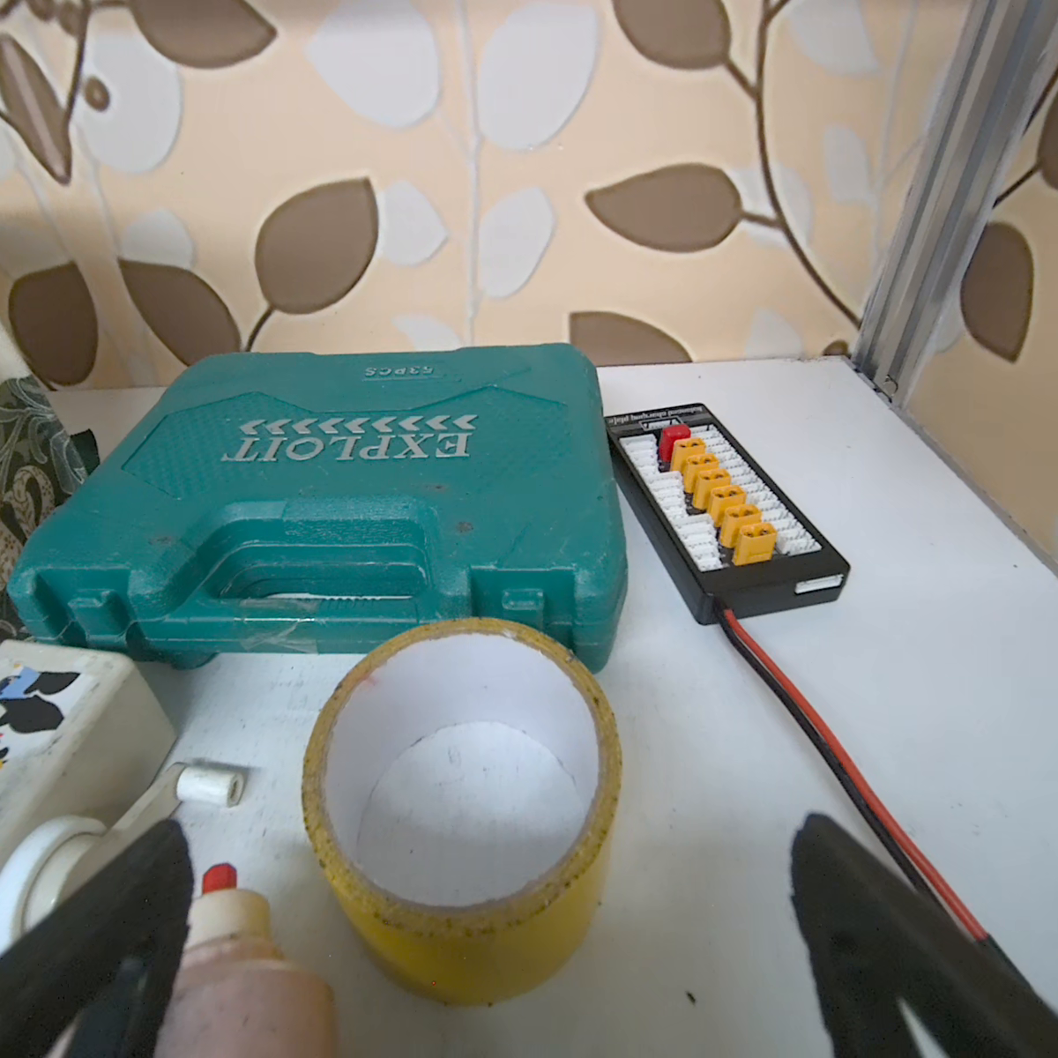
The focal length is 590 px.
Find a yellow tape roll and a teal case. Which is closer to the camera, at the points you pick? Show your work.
Yellow tape roll: pixel (480, 953), depth ≈ 13.9 cm
Teal case: pixel (327, 501), depth ≈ 24.8 cm
Compare the depths: 13.9 < 24.8
Closer to the camera: yellow tape roll
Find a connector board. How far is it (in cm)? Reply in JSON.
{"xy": [744, 553], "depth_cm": 26.6}
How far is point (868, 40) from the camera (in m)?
0.378
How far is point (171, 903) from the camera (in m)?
0.091
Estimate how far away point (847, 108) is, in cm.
39.7
